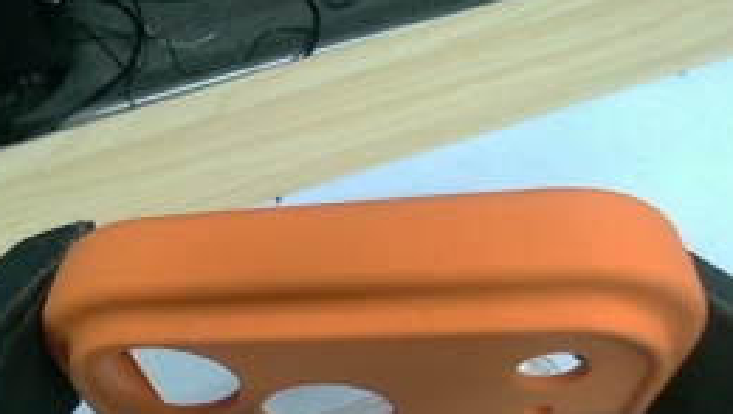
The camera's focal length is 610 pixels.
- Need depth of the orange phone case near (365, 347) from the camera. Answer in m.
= 0.063
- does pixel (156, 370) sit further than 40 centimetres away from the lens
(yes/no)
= No
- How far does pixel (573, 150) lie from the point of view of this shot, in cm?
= 28.8
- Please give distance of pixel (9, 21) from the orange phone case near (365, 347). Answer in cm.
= 123.6
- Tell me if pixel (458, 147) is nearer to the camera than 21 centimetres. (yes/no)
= No
